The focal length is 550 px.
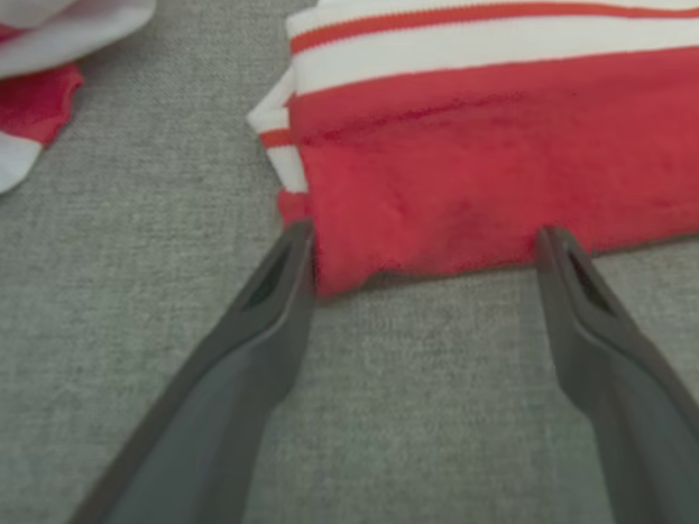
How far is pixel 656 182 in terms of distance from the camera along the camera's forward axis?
10.4 centimetres

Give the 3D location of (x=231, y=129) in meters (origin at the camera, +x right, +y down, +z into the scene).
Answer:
(-0.026, -0.030, 0.124)

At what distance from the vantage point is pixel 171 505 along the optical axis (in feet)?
0.21

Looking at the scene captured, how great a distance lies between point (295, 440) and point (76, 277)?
5.2 cm

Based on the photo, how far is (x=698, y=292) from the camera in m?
0.10

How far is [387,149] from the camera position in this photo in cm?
10.3

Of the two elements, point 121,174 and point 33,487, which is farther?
point 121,174

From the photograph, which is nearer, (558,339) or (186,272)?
(558,339)

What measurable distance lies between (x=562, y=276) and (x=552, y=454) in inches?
1.20

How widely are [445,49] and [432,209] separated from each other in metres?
0.03

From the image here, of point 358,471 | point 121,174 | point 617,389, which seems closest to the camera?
point 617,389

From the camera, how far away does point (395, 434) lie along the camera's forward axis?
9.5 cm

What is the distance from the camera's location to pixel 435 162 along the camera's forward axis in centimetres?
10.2

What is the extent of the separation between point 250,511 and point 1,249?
70 millimetres

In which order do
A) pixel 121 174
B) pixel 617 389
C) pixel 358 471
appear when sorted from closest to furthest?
1. pixel 617 389
2. pixel 358 471
3. pixel 121 174

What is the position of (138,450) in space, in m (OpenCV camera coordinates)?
(-0.024, 0.021, 0.067)

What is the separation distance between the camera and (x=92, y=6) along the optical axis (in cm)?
11.6

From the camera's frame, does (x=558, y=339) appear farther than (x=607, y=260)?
No

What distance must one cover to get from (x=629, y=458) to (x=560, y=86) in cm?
6.8

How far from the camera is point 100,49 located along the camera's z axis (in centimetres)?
13.6

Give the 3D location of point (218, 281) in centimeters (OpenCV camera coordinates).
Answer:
(-2.5, 0.3, 10.8)

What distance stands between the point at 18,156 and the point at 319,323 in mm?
73

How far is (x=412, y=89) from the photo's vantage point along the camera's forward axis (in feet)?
0.33
